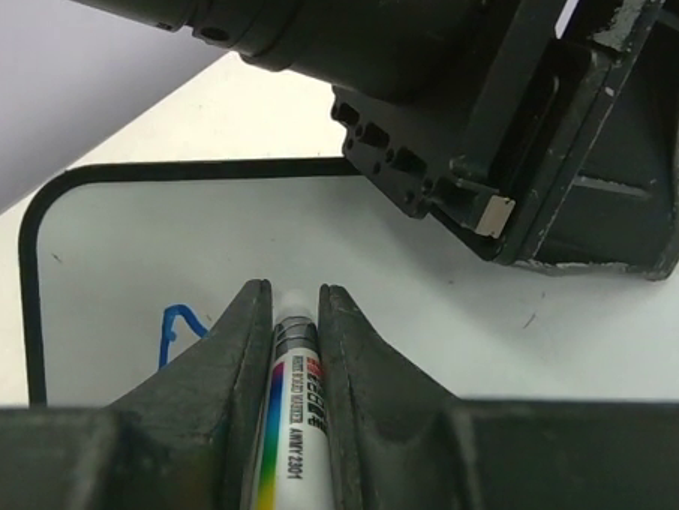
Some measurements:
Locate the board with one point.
(427, 294)
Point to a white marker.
(294, 384)
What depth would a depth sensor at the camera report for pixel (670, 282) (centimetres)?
19.6 cm.
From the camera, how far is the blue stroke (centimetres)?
18.9 cm.
